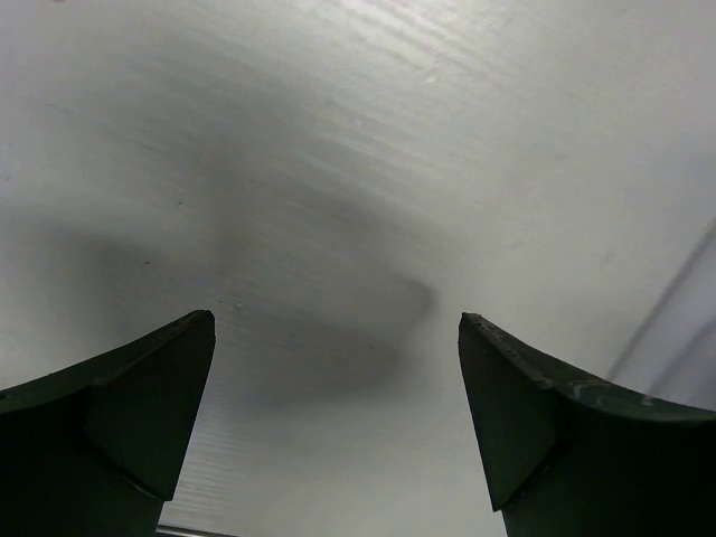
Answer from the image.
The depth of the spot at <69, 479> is 7.5 centimetres.
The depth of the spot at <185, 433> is 12.5 centimetres.
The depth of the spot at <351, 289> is 16.3 centimetres.
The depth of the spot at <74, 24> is 11.6 centimetres.
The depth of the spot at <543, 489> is 8.4 centimetres.
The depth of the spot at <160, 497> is 11.0 centimetres.
